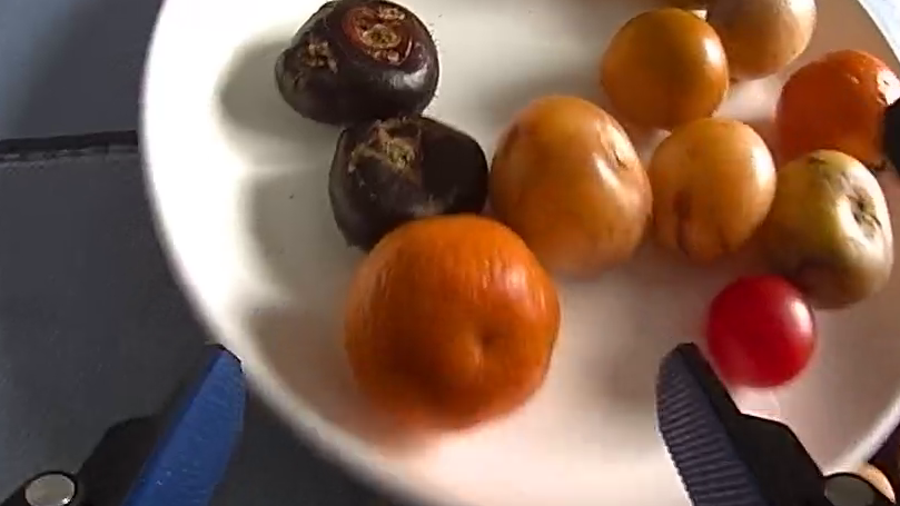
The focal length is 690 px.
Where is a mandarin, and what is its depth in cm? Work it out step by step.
Pixel: (451, 314)
Endpoints: (343, 341), (559, 305)
Size in the image = sqrt((559 - 343)^2 + (341 - 305)^2) = 219 px
Real size: about 4.5 cm
Depth = focal length * real size / size in the image = 690 * 4.5 / 219 = 14.2 cm
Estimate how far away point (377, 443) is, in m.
0.137
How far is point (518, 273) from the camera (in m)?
0.138
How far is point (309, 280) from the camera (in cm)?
17.0
